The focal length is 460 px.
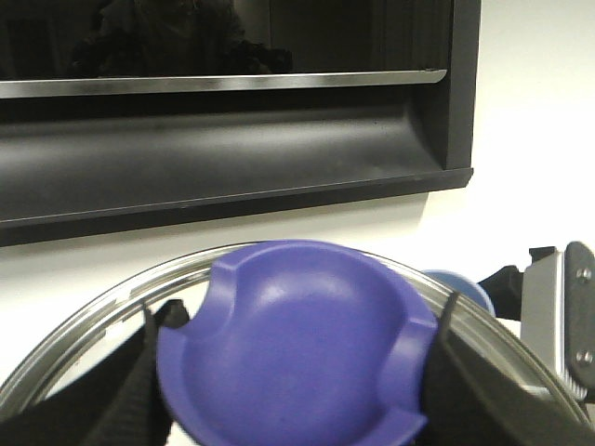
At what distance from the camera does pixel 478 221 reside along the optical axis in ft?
2.040

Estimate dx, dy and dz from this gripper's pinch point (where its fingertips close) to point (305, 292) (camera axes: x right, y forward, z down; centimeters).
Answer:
(0.2, 0.3, -1.0)

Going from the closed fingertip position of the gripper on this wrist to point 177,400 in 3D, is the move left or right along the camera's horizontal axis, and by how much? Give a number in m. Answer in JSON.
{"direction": "left", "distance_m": 0.023}

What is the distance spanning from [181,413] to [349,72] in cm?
45.2

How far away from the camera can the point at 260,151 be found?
1.539ft

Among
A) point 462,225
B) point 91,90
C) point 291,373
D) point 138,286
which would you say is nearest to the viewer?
point 291,373

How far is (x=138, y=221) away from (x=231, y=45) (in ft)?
0.636

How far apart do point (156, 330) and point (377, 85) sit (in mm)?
415

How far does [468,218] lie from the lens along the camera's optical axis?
615 millimetres

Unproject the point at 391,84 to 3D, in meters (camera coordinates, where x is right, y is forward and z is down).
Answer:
(0.097, 0.476, -0.125)

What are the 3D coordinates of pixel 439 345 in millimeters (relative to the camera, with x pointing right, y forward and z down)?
(31, 100, 31)

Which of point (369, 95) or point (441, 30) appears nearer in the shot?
point (441, 30)

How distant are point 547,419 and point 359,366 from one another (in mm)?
43

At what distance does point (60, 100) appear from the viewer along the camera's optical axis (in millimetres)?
414

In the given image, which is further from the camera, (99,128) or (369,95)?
(369,95)

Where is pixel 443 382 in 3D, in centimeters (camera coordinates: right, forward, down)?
(3.0, 9.4, 3.6)

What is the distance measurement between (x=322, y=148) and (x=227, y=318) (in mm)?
392

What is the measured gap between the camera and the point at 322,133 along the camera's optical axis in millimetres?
496

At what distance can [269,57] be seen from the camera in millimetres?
467

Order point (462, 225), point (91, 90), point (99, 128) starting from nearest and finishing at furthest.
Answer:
point (91, 90)
point (99, 128)
point (462, 225)

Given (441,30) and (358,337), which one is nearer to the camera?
(358,337)

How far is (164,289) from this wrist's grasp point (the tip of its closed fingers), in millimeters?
89

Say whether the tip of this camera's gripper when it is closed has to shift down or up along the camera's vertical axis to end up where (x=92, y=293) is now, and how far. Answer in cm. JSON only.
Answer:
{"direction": "down", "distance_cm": 5.8}

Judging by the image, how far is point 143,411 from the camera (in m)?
0.090

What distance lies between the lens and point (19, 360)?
1.517ft

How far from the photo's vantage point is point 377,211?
571 millimetres

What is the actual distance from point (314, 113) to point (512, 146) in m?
0.294
